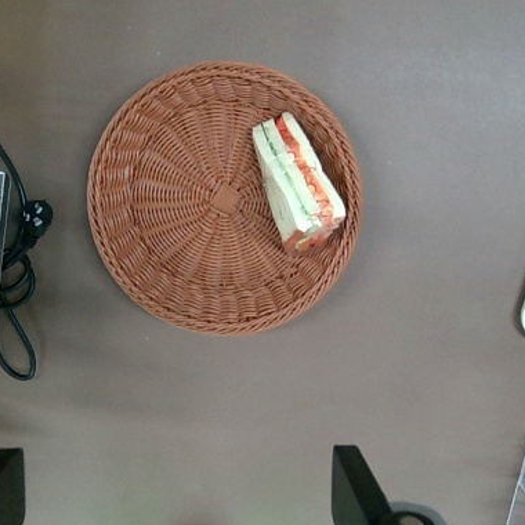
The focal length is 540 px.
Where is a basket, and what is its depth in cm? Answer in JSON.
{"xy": [181, 198], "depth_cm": 60.5}
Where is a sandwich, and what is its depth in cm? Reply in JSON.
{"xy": [296, 183], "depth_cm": 52.6}
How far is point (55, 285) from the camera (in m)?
0.64
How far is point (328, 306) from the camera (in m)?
0.64
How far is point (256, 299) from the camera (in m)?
0.61
